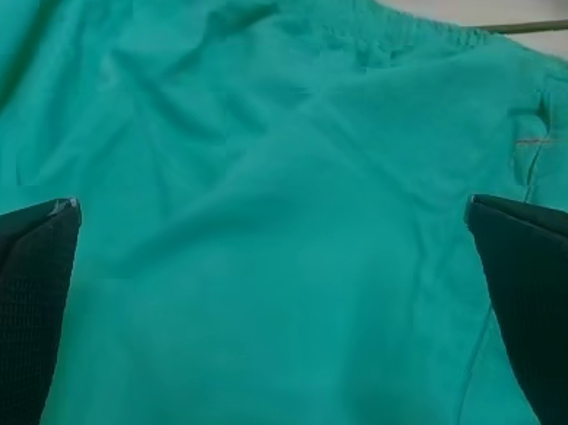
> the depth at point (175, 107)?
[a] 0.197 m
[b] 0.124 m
a
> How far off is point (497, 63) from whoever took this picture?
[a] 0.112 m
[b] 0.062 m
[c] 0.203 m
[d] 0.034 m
c
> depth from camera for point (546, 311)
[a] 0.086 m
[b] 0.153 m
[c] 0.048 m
a
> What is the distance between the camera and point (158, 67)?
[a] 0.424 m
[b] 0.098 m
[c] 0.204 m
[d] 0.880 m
c
